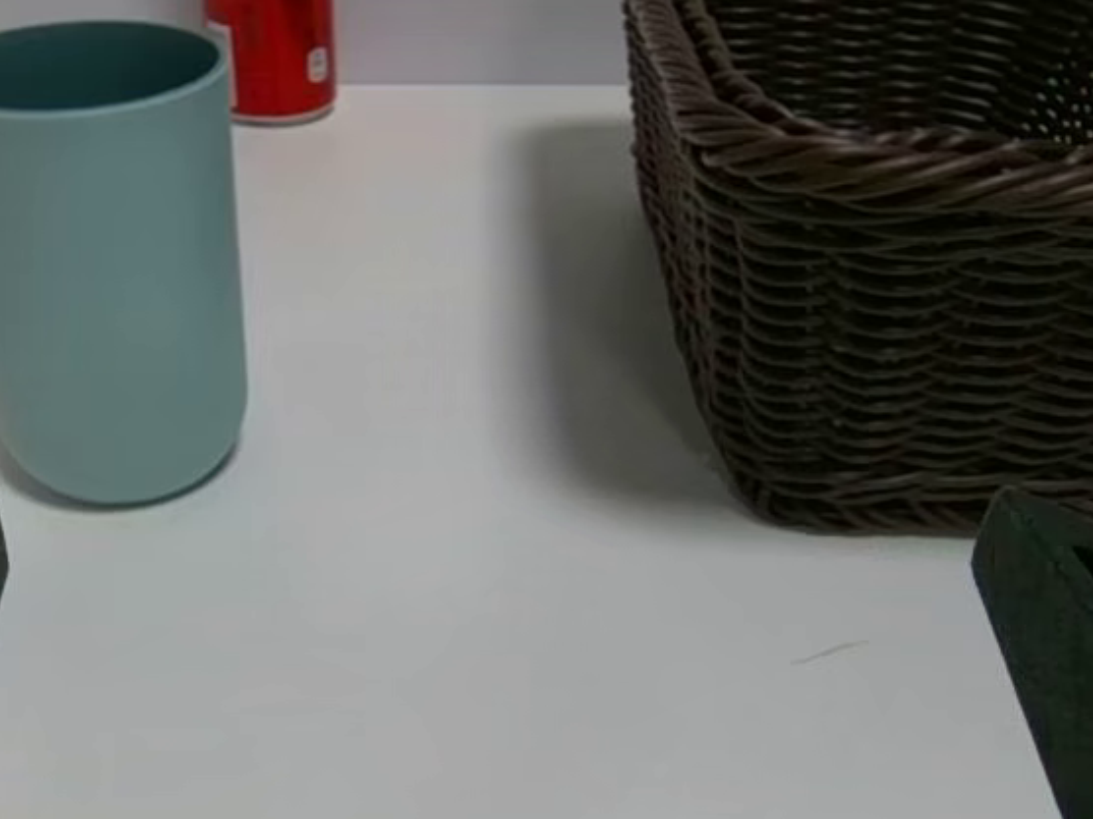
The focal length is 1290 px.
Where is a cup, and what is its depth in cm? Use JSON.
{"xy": [91, 264], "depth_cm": 28.7}
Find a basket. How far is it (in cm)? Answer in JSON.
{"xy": [1074, 242], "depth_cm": 25.3}
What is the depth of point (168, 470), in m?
0.332
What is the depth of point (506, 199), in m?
0.506
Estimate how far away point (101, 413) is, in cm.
31.6
